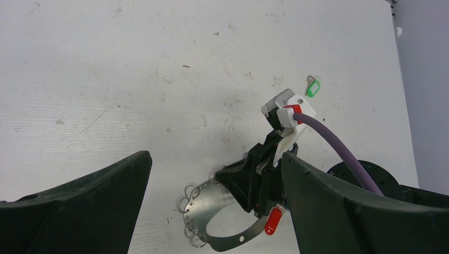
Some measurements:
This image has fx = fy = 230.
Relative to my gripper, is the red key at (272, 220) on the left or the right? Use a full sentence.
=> To bring the tool in line with the red key at (272, 220), nudge it right.
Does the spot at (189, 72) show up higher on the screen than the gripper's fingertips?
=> Yes.
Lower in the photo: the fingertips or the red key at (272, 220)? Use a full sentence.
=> In the photo, the red key at (272, 220) appears lower than the fingertips.
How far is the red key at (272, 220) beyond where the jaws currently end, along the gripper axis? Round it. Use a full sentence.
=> Measured along the approach axis, the fingertips are short of the red key at (272, 220) by 2 inches.
